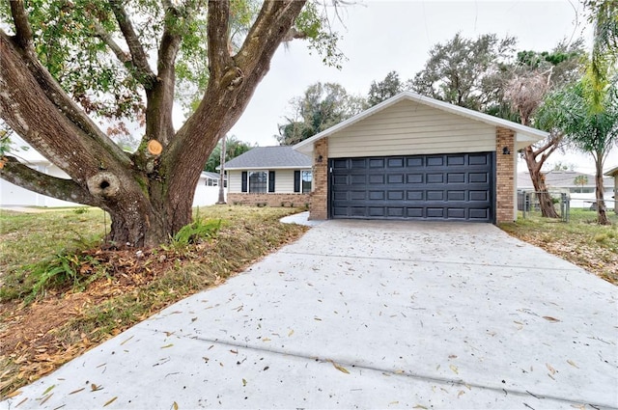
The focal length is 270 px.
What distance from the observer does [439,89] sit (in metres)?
16.9

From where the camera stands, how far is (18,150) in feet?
10.3

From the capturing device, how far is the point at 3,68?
2.63 m

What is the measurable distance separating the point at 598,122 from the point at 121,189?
1199 centimetres

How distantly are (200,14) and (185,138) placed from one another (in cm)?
376

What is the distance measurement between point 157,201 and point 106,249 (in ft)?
2.88

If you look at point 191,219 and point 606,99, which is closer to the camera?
point 191,219

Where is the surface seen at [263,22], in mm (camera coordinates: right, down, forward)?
(-669, -2663, 3992)

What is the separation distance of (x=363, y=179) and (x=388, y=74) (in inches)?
585

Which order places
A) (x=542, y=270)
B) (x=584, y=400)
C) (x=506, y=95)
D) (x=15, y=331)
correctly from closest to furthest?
1. (x=584, y=400)
2. (x=15, y=331)
3. (x=542, y=270)
4. (x=506, y=95)

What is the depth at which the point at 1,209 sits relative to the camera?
37.1 feet

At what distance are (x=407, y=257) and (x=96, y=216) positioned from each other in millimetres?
9600

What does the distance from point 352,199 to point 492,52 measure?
13537 mm

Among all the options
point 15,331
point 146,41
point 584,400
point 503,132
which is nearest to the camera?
point 584,400

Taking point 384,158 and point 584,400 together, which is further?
point 384,158

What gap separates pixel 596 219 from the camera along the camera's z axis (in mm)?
9930

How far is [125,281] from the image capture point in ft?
10.1

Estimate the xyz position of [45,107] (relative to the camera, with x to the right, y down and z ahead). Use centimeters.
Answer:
(-282, -105, 293)

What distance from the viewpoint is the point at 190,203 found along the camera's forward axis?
4324 millimetres

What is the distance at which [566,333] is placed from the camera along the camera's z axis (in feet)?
6.86

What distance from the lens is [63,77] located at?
4594 mm

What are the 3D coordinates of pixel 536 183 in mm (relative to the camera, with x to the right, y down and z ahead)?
(9429, -881, 11344)

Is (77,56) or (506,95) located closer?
(77,56)
